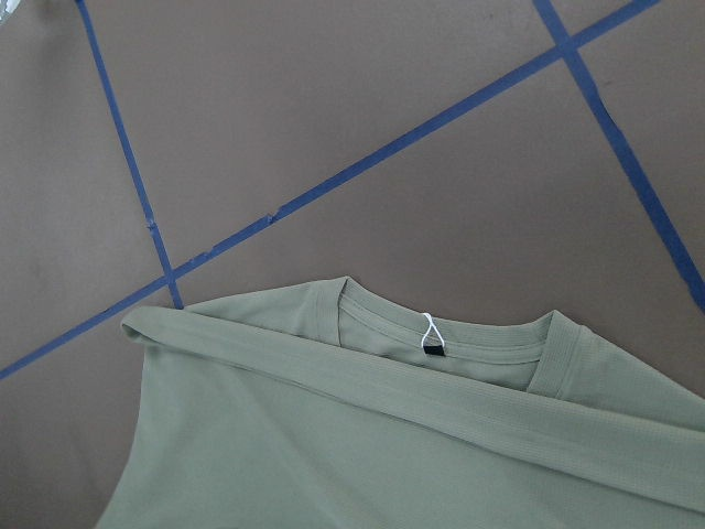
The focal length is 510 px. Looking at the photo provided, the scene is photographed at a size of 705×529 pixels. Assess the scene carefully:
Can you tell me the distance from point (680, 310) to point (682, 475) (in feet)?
0.337

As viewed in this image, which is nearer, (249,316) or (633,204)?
(633,204)

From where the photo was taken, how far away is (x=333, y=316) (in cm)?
41.2

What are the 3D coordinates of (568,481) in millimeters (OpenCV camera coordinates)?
(145, 147, 342)

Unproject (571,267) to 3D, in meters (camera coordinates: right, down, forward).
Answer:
(0.149, 0.003, 0.349)

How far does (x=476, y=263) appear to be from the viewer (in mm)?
375

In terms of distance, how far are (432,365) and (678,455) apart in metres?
0.164

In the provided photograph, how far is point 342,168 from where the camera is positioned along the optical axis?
16.61 inches

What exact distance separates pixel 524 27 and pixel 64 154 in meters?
0.486

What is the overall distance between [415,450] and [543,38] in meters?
0.315

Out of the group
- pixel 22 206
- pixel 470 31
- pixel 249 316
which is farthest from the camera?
pixel 22 206

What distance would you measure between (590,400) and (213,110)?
15.74 inches

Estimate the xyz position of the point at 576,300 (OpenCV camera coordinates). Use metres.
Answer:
(0.152, 0.026, 0.347)

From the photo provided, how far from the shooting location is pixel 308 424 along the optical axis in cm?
41.8

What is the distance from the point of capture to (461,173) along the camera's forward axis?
0.383 meters

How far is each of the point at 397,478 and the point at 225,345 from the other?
0.185m

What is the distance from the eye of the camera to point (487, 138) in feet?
1.236

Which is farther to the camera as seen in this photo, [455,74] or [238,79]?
[238,79]

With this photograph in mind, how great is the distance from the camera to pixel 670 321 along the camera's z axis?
32.4 centimetres

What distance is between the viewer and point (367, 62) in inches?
16.51

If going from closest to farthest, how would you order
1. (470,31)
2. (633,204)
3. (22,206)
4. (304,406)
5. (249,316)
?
(633,204), (470,31), (304,406), (249,316), (22,206)

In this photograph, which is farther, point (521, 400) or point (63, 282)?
point (63, 282)

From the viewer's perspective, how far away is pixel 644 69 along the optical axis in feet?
1.108
